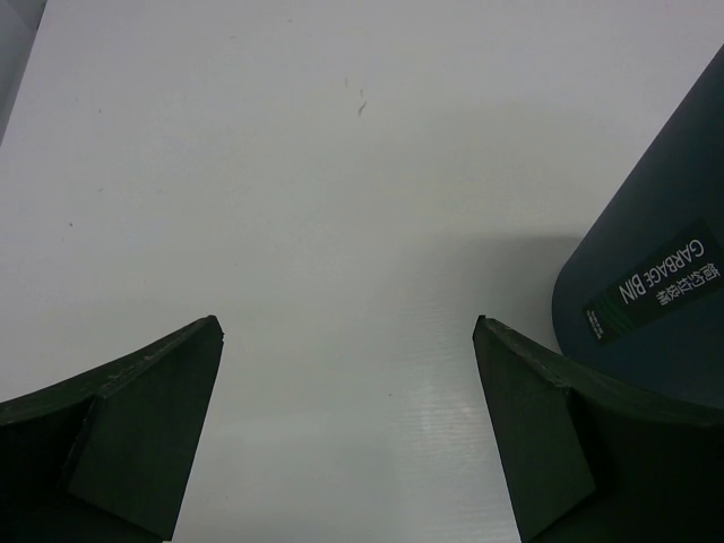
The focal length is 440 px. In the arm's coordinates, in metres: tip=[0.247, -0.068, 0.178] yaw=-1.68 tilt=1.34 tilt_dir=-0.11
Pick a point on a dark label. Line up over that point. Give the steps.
Dark label: pixel (682, 272)
Going straight down, the gripper lands at: (357, 414)
Offset right in the picture ≈ 0.138 m
Offset up in the picture ≈ 0.030 m
Picture right, in the arm's axes = (cos(yaw), sin(yaw)) = (cos(-1.68), sin(-1.68)) = (-0.109, -0.994)
Picture up, in the arm's axes = (-sin(yaw), cos(yaw)) = (0.994, -0.109)
Move = offset right × picture right + offset up × picture up = 0.138 × (-0.109, -0.994) + 0.030 × (0.994, -0.109) = (0.015, -0.140) m
Goal = tip + move = (0.247, -0.068) + (0.015, -0.140) = (0.262, -0.208) m
Length of the move = √(0.015² + (-0.140)²) = 0.141 m
Lined up to begin with (within 0.02 m)? 0.141 ≥ 0.02, so no
